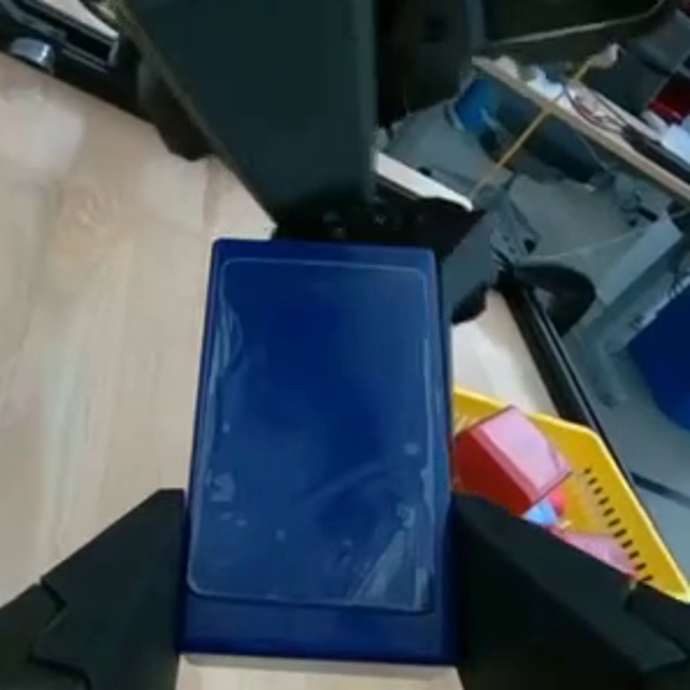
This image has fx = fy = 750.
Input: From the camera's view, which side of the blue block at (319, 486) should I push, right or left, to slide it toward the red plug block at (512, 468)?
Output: Left
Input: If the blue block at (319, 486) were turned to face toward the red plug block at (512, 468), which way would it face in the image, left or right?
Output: Right
